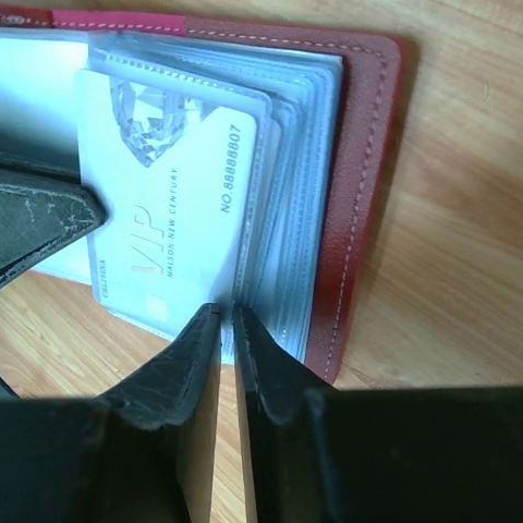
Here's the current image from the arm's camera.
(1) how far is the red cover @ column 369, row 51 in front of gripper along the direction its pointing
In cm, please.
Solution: 2.4
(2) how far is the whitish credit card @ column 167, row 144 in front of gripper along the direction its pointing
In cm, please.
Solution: 2.7
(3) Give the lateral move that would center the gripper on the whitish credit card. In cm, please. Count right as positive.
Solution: -1.2
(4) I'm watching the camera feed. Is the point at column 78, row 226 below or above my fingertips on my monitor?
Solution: above
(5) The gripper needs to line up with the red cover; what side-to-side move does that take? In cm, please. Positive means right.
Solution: 3.8
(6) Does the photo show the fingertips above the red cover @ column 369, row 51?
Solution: no
